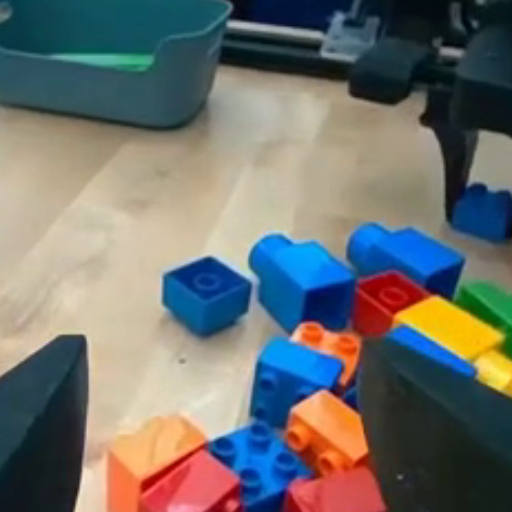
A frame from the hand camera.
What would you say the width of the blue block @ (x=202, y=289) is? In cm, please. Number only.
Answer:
3.8
